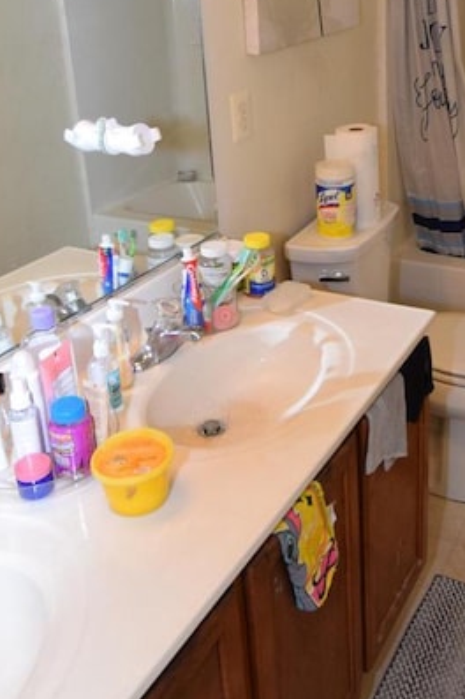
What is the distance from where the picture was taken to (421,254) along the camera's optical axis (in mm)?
2656

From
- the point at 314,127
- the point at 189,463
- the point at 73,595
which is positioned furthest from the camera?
the point at 314,127

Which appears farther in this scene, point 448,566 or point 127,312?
point 448,566

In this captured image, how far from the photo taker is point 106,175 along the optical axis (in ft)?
4.73

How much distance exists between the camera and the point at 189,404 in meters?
1.45

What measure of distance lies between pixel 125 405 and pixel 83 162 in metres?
0.44

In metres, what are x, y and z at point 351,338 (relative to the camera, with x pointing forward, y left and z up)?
(1.50, -0.23, 0.03)

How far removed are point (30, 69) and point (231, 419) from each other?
2.34 feet

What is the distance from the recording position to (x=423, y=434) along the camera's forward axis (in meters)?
1.69

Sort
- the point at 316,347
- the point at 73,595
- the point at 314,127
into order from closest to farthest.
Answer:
1. the point at 73,595
2. the point at 316,347
3. the point at 314,127

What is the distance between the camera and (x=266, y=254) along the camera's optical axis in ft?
5.45

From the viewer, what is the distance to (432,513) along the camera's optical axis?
2247mm

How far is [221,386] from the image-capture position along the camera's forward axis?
1.51 metres

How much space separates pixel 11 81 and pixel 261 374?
71cm

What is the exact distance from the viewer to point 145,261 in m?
1.56

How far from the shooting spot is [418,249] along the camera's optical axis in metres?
2.69

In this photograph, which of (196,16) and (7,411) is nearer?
(7,411)

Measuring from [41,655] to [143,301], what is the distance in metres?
0.75

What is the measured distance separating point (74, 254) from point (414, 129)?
4.94 feet

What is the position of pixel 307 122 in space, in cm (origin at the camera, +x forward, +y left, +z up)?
(201, -20, 63)

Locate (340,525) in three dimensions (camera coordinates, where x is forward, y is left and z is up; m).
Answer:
(1.39, -0.19, -0.29)

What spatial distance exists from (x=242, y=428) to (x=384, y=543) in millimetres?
438
